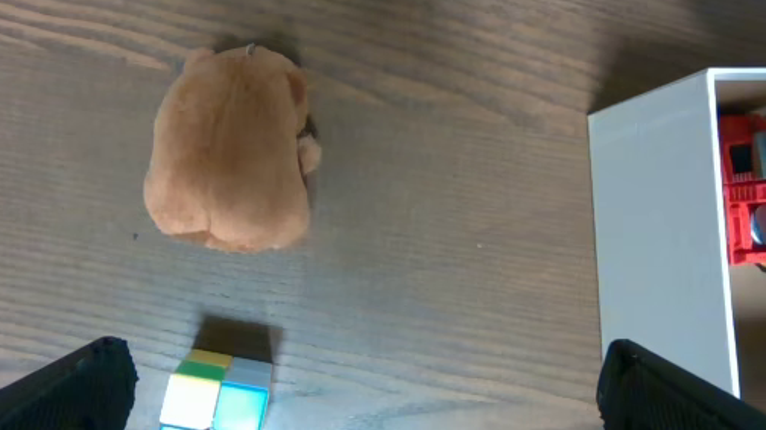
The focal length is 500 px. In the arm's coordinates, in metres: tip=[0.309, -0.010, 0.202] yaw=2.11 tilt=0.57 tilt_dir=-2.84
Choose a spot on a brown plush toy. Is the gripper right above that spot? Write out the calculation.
Brown plush toy: at (236, 157)
Where the gripper would land: (307, 278)
Gap right in the image ≈ -0.037 m
Gap up in the image ≈ 0.061 m
Image right, in the arm's axes = (cos(yaw), sin(yaw)) = (cos(2.11), sin(2.11)) = (-0.513, 0.858)
Image up, in the arm's axes = (-sin(yaw), cos(yaw)) = (-0.858, -0.513)
Move = gap right · image right + gap up · image up = -0.037 · (-0.513, 0.858) + 0.061 · (-0.858, -0.513) = (-0.033, -0.063) m
Goal = tip + move = (0.309, -0.010) + (-0.033, -0.063) = (0.276, -0.073) m
Length of the move = √((-0.033)² + (-0.063)²) = 0.071 m
Lined up (within 0.02 m)? 0.071 ≥ 0.02, so no
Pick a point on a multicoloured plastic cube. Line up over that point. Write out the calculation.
Multicoloured plastic cube: at (215, 401)
Where the gripper would land: (307, 278)
Gap right in the image ≈ -0.048 m
Gap up in the image ≈ -0.060 m
Image right, in the arm's axes = (cos(yaw), sin(yaw)) = (cos(2.11), sin(2.11)) = (-0.513, 0.858)
Image up, in the arm's axes = (-sin(yaw), cos(yaw)) = (-0.858, -0.513)
Move = gap right · image right + gap up · image up = -0.048 · (-0.513, 0.858) + (-0.060) · (-0.858, -0.513) = (0.076, -0.010) m
Goal = tip + move = (0.309, -0.010) + (0.076, -0.010) = (0.385, -0.020) m
Length of the move = √(0.076² + (-0.010)²) = 0.077 m
Lined up already (within 0.02 m)? 0.077 ≥ 0.02, so no
